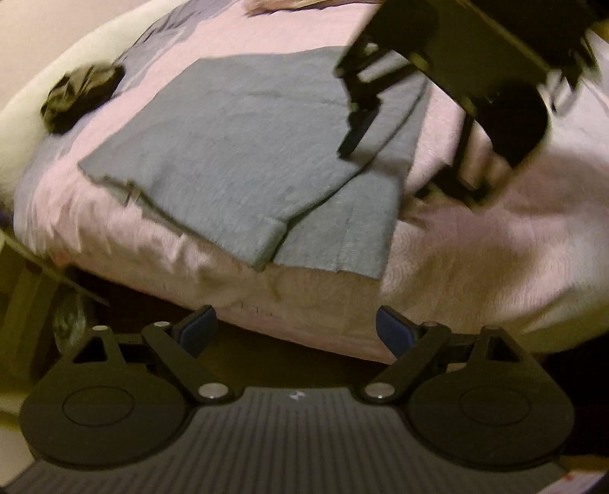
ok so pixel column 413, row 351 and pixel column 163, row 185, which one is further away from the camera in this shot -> Pixel column 163, row 185
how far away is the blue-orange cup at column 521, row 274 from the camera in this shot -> Not visible
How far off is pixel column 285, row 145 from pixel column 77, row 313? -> 107.0cm
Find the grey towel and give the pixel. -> column 247, row 144
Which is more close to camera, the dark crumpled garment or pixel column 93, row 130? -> Pixel column 93, row 130
